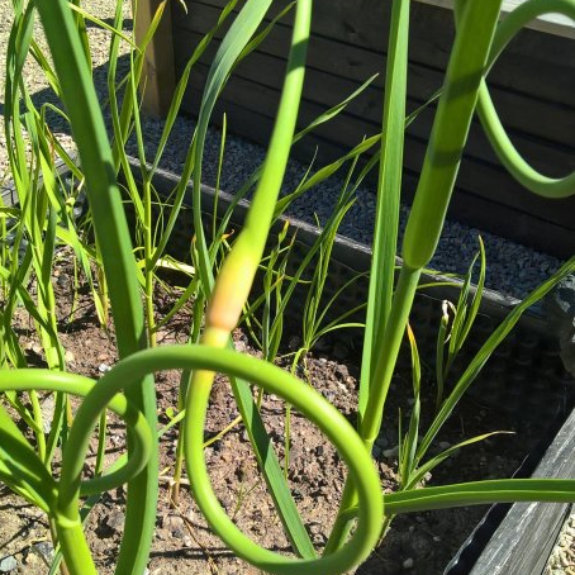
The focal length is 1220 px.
Query: So how long's the looping scape stem at (198, 462)? Answer in inches. Digits only.
Result: 4.8
Query: closest to cam between the thick green stem at (389, 353) and the looping scape stem at (198, 462)?
Result: looping scape stem
Query: What's the grasp width for the thick green stem at (389, 353)? Answer in inches. Digits only.
Result: 0.4
Query: What distance is there between the thick green stem at (389, 353) and the looping scape stem at (198, 462)? Answer in inches. Digits only.
Result: 9.2
